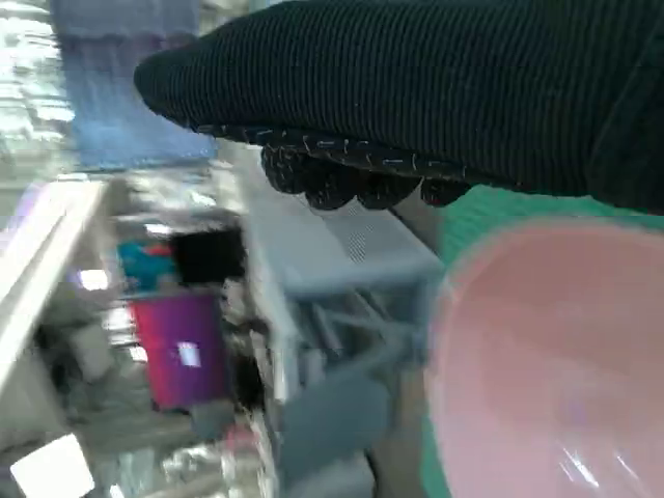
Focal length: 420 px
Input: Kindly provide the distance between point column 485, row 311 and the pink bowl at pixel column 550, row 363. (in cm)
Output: 3.9
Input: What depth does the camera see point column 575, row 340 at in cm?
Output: 19.2
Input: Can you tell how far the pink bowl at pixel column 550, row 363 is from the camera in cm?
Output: 20.5
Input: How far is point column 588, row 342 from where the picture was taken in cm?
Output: 18.7
